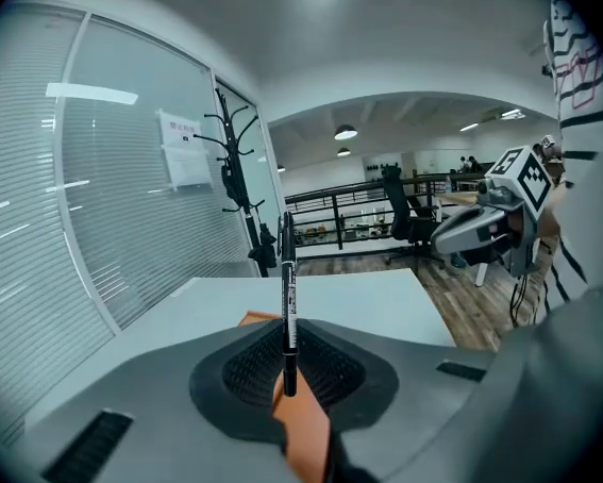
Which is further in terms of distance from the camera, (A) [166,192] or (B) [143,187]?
(A) [166,192]

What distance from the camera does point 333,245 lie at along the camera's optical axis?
8.985 ft

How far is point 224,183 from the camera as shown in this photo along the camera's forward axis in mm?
871

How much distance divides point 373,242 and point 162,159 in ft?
8.959

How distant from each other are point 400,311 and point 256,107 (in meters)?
2.690

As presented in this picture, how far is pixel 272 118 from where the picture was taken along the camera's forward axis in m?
2.078

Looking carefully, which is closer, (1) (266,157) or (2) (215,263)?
(2) (215,263)

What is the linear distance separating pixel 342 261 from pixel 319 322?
2.346 m

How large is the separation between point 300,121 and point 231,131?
348.5 cm

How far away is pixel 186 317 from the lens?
0.452m

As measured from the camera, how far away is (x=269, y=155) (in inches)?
81.42

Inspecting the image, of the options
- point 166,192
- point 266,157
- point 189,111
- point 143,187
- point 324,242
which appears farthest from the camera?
point 324,242

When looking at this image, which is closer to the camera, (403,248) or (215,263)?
(215,263)

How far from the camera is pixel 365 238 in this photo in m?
2.597

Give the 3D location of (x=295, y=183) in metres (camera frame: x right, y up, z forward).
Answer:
(-0.173, 1.680, 4.478)

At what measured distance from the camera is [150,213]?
0.578 m

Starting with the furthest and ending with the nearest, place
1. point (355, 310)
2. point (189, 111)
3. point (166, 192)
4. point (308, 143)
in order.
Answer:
point (308, 143), point (189, 111), point (166, 192), point (355, 310)

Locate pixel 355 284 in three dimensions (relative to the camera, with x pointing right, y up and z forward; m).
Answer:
(0.174, -0.137, 0.493)

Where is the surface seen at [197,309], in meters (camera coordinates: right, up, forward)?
(-0.381, -0.252, 0.496)

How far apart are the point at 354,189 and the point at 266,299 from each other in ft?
7.105

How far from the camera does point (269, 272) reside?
181.6cm

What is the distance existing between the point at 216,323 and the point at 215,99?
166.9 cm

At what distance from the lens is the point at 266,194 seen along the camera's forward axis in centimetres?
194.8
